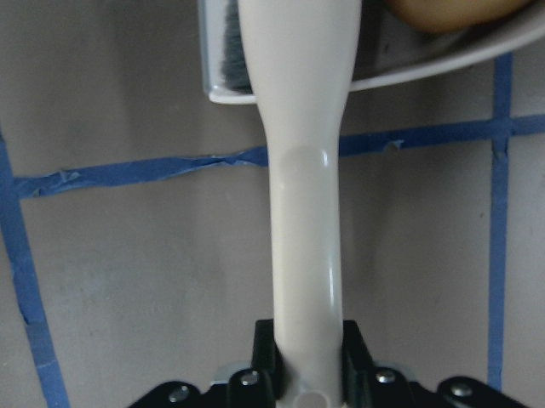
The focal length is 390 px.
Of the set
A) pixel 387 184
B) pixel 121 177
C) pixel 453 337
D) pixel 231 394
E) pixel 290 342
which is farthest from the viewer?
pixel 453 337

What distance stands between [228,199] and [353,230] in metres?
0.07

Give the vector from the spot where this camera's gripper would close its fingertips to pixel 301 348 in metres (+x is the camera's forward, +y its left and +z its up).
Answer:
(-0.034, 0.004, 0.012)

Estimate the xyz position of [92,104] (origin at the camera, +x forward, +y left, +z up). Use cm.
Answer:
(16.8, 7.8, 4.3)

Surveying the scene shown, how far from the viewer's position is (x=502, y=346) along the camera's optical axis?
0.23 metres

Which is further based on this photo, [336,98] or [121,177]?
[121,177]

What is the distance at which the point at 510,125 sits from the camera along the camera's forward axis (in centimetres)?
20.2

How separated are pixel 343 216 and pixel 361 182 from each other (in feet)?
0.06

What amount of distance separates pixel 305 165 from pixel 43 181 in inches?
4.70

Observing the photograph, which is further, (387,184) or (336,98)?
(387,184)

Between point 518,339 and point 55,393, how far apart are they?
0.25m

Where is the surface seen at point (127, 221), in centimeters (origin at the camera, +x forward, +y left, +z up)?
(18.0, 6.7, -0.7)

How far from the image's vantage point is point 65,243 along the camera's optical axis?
0.18 m

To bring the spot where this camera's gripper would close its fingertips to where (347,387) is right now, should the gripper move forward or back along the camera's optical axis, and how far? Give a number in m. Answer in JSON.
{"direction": "back", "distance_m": 0.024}

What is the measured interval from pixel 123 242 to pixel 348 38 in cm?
13.0

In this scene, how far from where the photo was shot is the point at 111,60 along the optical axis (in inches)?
6.51

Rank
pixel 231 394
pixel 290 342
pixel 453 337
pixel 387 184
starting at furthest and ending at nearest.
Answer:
pixel 453 337 → pixel 387 184 → pixel 290 342 → pixel 231 394

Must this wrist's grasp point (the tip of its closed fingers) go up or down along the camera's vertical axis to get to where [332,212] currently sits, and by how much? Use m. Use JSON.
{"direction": "up", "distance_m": 0.055}

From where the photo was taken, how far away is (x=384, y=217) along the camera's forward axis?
0.659 ft

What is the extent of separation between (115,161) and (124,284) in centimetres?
5.8

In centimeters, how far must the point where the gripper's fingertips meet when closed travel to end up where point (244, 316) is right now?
4.8

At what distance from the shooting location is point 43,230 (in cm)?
17.5

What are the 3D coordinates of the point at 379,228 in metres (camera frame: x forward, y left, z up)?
(0.202, -0.053, -0.012)

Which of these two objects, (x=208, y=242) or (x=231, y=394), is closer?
(x=231, y=394)

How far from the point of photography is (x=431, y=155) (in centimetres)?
19.8

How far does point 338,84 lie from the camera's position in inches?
4.85

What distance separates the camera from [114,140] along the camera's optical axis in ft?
0.56
